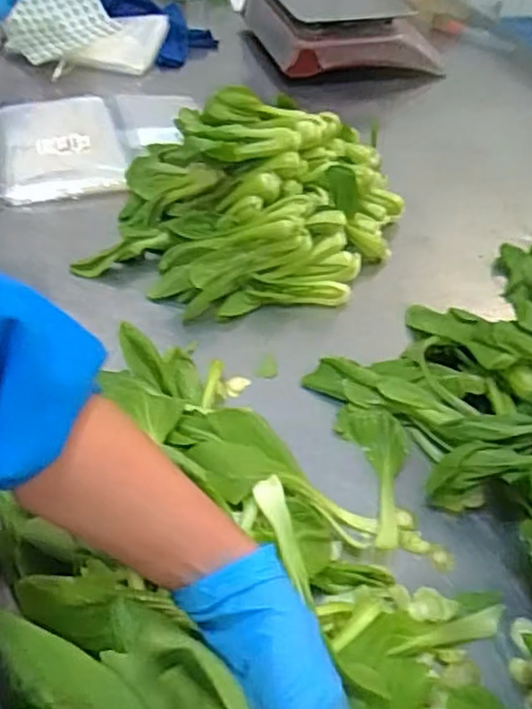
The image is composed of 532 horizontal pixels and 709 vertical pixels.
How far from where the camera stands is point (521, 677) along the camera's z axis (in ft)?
1.762

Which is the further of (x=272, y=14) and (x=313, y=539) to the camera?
(x=272, y=14)

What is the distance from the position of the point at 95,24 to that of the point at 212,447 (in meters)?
1.075

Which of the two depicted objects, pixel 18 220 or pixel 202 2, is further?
pixel 202 2

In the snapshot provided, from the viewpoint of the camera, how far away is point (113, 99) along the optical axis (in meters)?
1.137

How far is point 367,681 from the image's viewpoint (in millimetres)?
475

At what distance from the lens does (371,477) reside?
652mm

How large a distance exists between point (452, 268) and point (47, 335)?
671 millimetres

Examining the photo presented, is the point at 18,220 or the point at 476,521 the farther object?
the point at 18,220

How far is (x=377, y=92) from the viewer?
130.1 cm

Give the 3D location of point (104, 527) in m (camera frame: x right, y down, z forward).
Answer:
(-0.092, 0.099, 0.381)

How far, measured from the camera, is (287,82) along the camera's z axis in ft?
4.174

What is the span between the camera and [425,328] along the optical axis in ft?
2.600

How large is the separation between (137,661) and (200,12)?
1.502m

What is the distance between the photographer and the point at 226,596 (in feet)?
1.231

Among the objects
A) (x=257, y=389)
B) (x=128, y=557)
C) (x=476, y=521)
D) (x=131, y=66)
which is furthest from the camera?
(x=131, y=66)

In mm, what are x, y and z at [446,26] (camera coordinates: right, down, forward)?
(396, -722, 1530)

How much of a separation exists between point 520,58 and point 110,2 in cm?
83.3

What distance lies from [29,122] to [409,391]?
0.763 metres

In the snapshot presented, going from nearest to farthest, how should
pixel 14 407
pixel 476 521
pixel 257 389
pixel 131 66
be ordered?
1. pixel 14 407
2. pixel 476 521
3. pixel 257 389
4. pixel 131 66

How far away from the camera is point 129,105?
1139 mm

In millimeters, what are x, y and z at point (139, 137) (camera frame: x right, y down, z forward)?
(-202, -345, 1078)

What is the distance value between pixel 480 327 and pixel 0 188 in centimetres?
66.2
